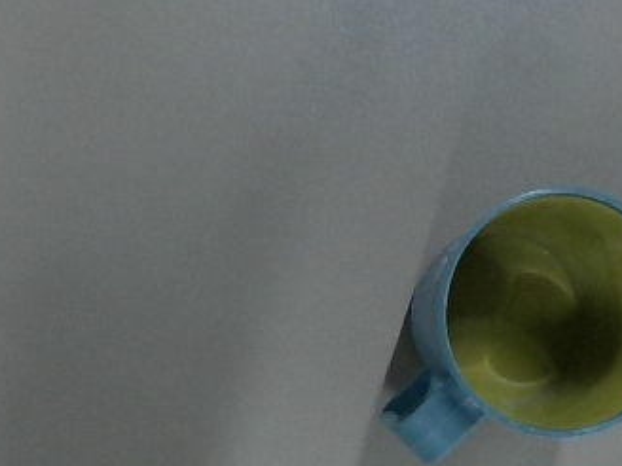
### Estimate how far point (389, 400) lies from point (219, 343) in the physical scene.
7.7 centimeters

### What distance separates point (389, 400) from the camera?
37.4 centimeters

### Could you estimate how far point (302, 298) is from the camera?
37.8 centimeters

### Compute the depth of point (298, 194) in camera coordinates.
38.3 centimeters

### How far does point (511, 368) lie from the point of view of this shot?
37.6 centimeters

